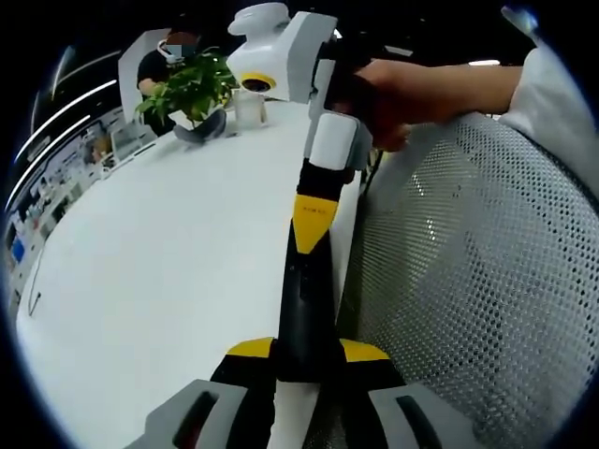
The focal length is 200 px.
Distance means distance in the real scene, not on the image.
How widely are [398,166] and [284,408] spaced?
0.233 metres

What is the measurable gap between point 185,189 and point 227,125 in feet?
1.470

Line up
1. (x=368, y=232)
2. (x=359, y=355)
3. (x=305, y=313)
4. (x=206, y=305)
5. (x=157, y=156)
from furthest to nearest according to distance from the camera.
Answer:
(x=157, y=156) → (x=368, y=232) → (x=206, y=305) → (x=305, y=313) → (x=359, y=355)

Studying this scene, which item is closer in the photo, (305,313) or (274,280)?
(305,313)

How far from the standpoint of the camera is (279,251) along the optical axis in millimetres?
188

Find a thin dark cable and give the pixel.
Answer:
[38, 295]

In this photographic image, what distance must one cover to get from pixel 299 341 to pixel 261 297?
0.062 meters

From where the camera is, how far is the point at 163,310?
13.7cm

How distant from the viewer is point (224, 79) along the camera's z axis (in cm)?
42.7

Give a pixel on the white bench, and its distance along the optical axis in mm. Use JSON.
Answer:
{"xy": [168, 253], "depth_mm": 186}

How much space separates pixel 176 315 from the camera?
135 mm

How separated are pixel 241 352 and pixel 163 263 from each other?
162 mm

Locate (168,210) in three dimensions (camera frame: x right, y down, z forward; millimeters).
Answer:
(-213, -42, 243)

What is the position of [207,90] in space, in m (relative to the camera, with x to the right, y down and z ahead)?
(-0.309, -0.450, 0.413)

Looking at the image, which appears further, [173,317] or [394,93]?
[173,317]

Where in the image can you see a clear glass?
[248,108]

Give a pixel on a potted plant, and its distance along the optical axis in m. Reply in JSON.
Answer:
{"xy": [192, 89], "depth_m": 0.383}

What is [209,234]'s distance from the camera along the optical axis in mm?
206

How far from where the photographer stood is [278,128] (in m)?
0.520

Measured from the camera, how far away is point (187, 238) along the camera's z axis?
202mm

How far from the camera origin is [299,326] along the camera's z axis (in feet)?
0.377
